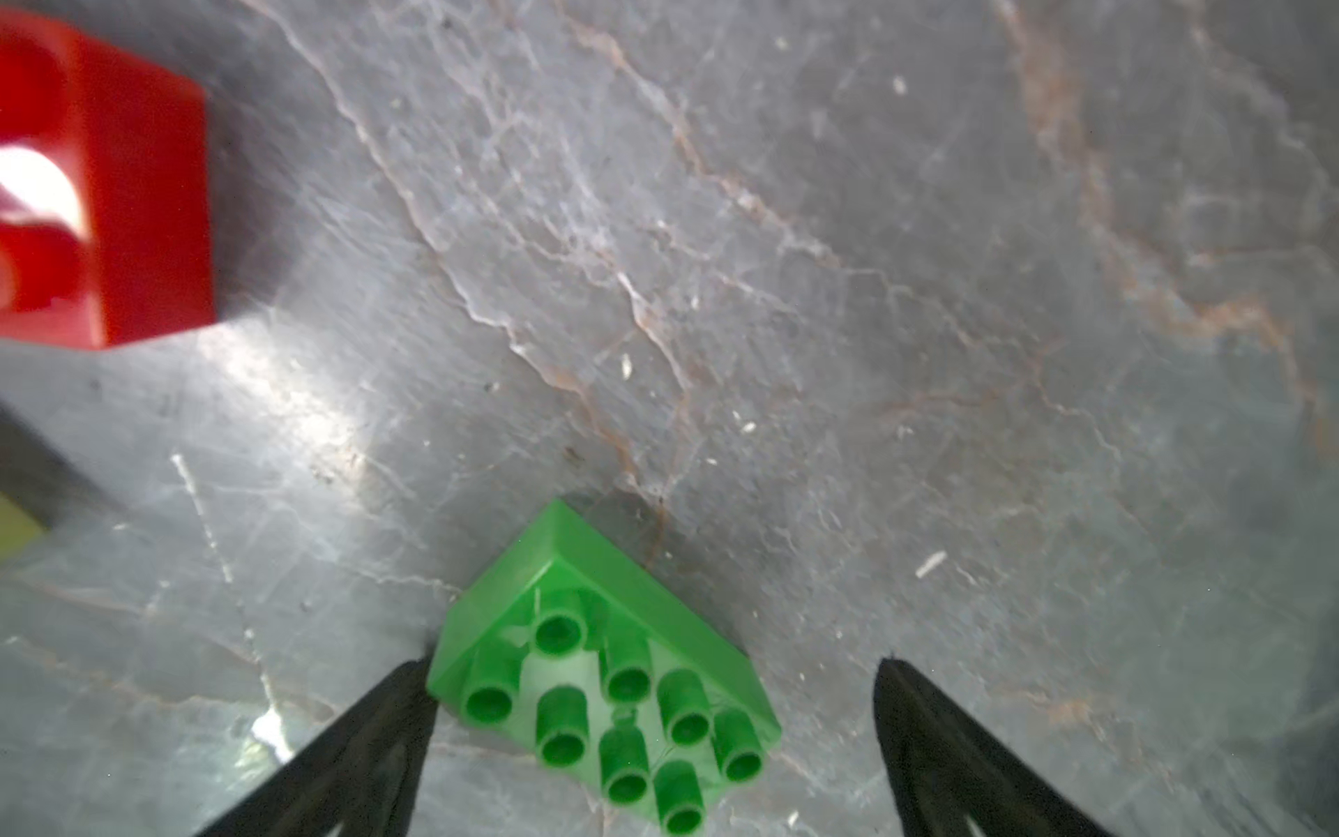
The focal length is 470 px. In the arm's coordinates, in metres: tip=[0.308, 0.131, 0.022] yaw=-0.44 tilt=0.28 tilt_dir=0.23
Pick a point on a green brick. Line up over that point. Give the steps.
Green brick: pixel (579, 660)
Where the gripper would land: (660, 685)
Gap right in the image ≈ -0.015 m
Gap up in the image ≈ 0.014 m
Image right, in the arm's axes = (cos(yaw), sin(yaw)) = (cos(-0.44), sin(-0.44)) = (0.905, -0.426)
Image up, in the arm's axes = (-sin(yaw), cos(yaw)) = (0.426, 0.905)
Move = gap right × image right + gap up × image up = -0.015 × (0.905, -0.426) + 0.014 × (0.426, 0.905) = (-0.008, 0.019) m
Goal = tip + move = (0.308, 0.131) + (-0.008, 0.019) = (0.300, 0.150) m
Distance to move = √((-0.008)² + 0.019²) = 0.021 m
Lined up before moving (within 0.02 m)? 0.021 ≥ 0.02, so no
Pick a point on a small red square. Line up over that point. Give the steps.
Small red square: pixel (104, 184)
Where the gripper would land: (660, 685)
Gap right in the image ≈ -0.066 m
Gap up in the image ≈ 0.084 m
Image right, in the arm's axes = (cos(yaw), sin(yaw)) = (cos(-0.44), sin(-0.44)) = (0.905, -0.426)
Image up, in the arm's axes = (-sin(yaw), cos(yaw)) = (0.426, 0.905)
Move = gap right × image right + gap up × image up = -0.066 × (0.905, -0.426) + 0.084 × (0.426, 0.905) = (-0.024, 0.104) m
Goal = tip + move = (0.308, 0.131) + (-0.024, 0.104) = (0.284, 0.235) m
Distance to move = √((-0.024)² + 0.104²) = 0.107 m
Lined up before moving (within 0.02 m)? 0.107 ≥ 0.02, so no
